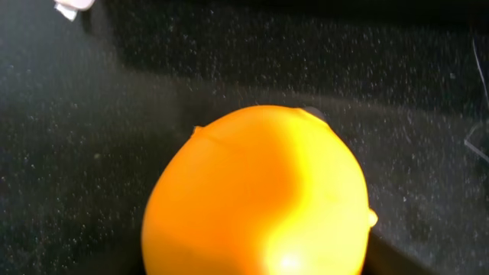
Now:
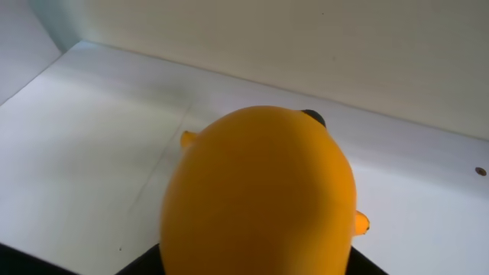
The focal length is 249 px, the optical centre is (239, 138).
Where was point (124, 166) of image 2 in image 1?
out of view
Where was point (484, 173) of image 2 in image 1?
out of view
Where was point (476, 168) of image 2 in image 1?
out of view
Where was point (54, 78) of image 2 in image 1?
out of view
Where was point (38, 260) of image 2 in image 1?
out of view
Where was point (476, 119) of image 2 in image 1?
out of view
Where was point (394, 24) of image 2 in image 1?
out of view
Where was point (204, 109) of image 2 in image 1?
out of view
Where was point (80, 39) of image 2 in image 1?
out of view
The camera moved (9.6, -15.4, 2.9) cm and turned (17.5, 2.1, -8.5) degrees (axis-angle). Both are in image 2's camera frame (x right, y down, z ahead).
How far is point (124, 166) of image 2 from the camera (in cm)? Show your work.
Same point in image 1: out of view, so can't triangulate
Estimated depth ≈ 18.7 cm
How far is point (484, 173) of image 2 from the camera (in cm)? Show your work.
Same point in image 1: out of view, so can't triangulate
Estimated depth ≈ 18.9 cm
